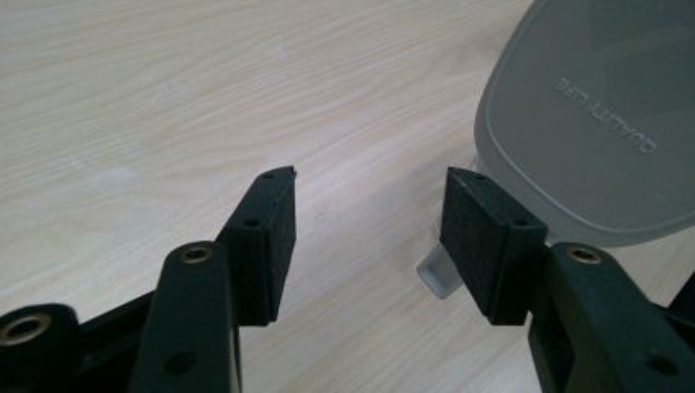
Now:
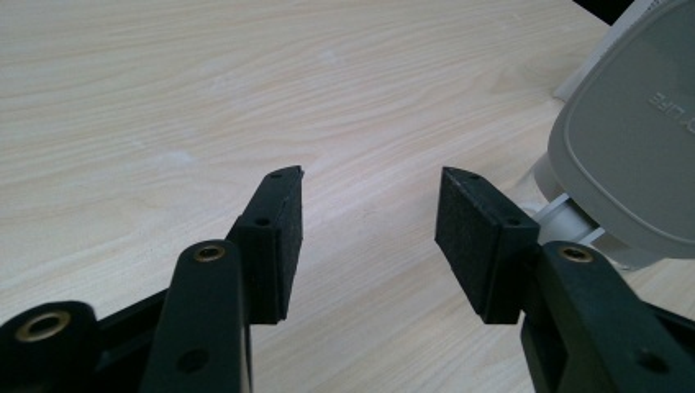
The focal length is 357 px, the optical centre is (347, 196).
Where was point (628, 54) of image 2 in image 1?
[530, 39]
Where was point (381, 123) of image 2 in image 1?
[333, 118]
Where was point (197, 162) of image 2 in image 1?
[140, 178]
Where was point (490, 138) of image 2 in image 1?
[449, 122]
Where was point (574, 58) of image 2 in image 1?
hidden
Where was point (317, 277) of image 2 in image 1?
hidden
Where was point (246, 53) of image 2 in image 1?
[190, 56]
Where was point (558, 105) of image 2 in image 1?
hidden
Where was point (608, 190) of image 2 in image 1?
[533, 181]
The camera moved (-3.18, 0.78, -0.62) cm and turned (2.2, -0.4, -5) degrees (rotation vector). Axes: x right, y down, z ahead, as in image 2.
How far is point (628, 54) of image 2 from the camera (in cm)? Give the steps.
Match in image 1: (530, 39)
Lens distortion: small
With the camera's turn undone = (530, 39) rotated by (-2.2, 0.4, 5) degrees = (543, 71)
Shift in x = 543 - 628 = -85 px
Pixels from centre = 543 - 347 = 196 px
Depth = (focal length * move right - pixels from centre * move ahead) / shift = (357 * (-3.18) - 196 * (-0.62)) / (-85) = (-1135.26 - (-121.52)) / (-85) = -1013.74 / (-85) = 11.9 cm
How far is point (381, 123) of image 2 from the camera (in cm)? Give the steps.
Match in image 1: (333, 118)
Lens distortion: small
With the camera's turn undone = (333, 118) rotated by (-2.2, 0.4, 5) degrees = (342, 131)
Shift in x = 342 - 381 = -39 px
Pixels from centre = 342 - 347 = -5 px
Depth = (focal length * move right - pixels from centre * move ahead) / shift = (357 * (-3.18) - (-5) * (-0.62)) / (-39) = (-1135.26 - 3.1) / (-39) = -1138.36 / (-39) = 29.2 cm
